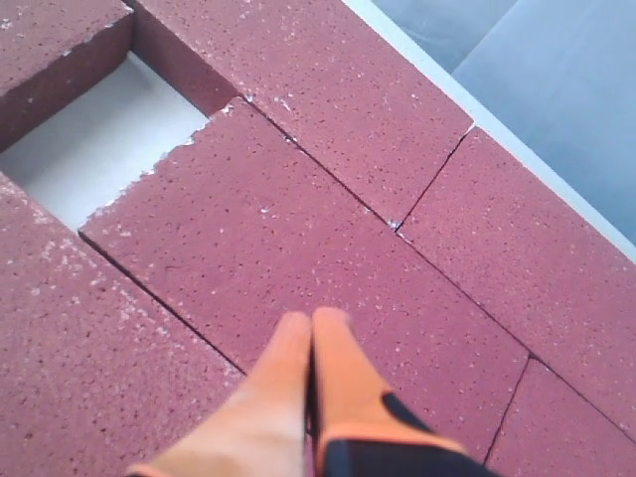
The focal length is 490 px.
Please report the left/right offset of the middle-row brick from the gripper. 8mm to the left
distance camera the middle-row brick 270mm
